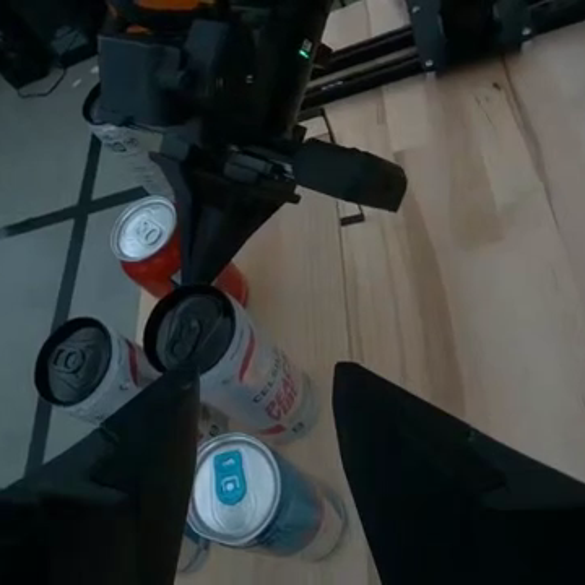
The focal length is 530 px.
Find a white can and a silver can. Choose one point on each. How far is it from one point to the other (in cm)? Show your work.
White can: at (199, 330), depth: about 27.3 cm
Silver can: at (264, 509), depth: about 23.8 cm
Offset across the image: about 8.5 cm
Depth offset = 27.3 - 23.8 = 3.5 cm
Straight-line distance = sqrt(offset across the image^2 + depth offset^2) = sqrt(8.5^2 + 3.5^2) = 9.2 cm
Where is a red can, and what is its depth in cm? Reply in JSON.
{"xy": [145, 234], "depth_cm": 37.0}
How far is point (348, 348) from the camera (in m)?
0.40
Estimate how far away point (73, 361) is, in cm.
30.1
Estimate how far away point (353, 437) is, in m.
0.09
